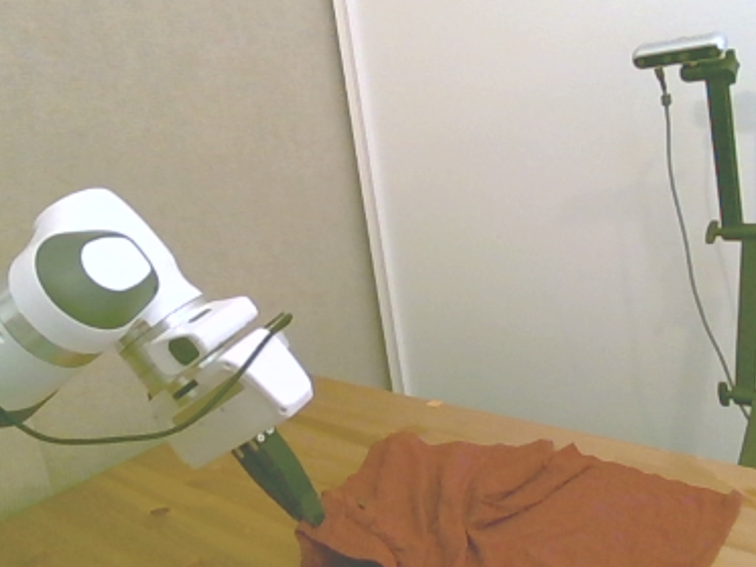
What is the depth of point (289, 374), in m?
0.648
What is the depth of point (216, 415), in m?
0.698
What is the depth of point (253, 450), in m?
0.706
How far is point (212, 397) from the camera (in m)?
0.692
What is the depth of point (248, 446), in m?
0.706
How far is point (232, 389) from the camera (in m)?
0.668
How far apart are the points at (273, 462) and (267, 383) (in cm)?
10.1
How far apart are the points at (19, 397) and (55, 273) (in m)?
0.113
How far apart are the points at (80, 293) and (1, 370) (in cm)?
8.9
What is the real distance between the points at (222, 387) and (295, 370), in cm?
7.1
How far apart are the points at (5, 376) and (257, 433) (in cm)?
20.1
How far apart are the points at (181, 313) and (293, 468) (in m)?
0.168
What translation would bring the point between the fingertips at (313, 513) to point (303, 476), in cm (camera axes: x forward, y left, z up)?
-0.7, 0.8, 3.5
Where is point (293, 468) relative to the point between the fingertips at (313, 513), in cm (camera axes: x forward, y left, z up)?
-1.3, 1.6, 4.3
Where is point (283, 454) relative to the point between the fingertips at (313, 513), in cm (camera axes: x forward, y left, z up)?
-1.7, 2.4, 5.7
